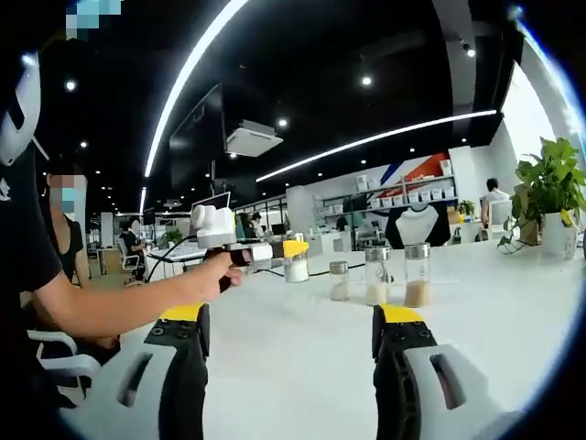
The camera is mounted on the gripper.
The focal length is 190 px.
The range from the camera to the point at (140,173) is 3.93 meters.
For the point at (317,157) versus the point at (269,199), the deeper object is the point at (269,199).
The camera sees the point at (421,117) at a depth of 2.90 meters.
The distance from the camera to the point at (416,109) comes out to 2.67 meters.
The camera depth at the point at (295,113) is 3.07 meters.
